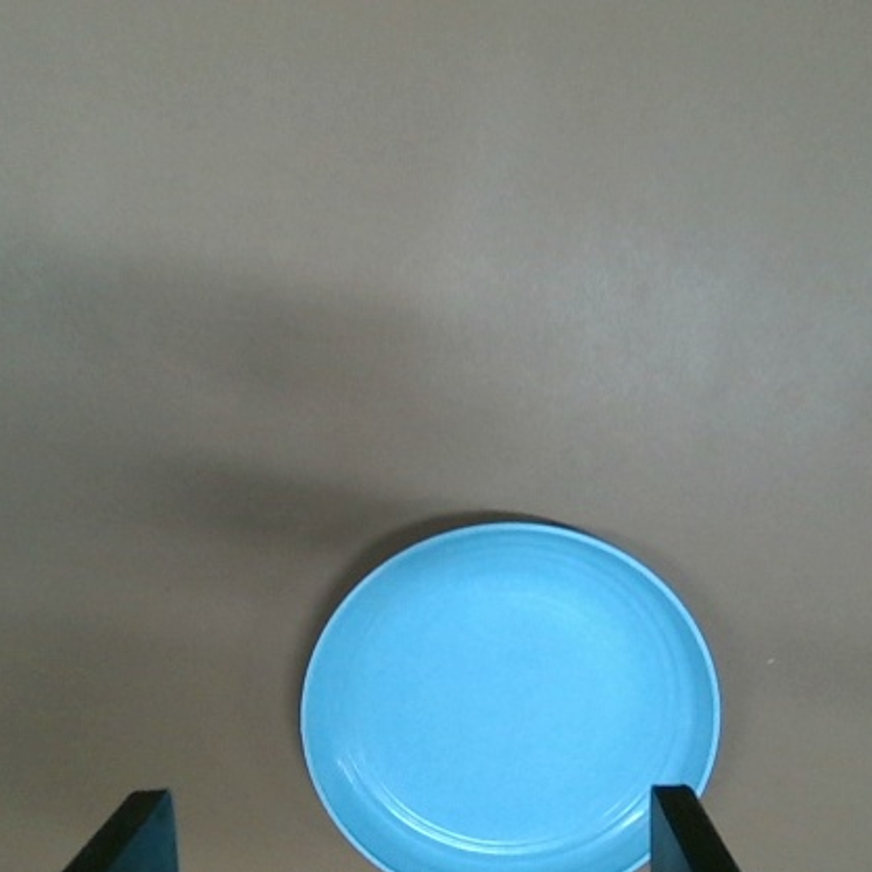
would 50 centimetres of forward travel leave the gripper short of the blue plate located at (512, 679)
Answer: nope
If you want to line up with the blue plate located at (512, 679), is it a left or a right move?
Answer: right
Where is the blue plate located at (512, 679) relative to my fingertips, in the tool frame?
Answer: 3.5 centimetres right / 5.3 centimetres down / 22.9 centimetres forward
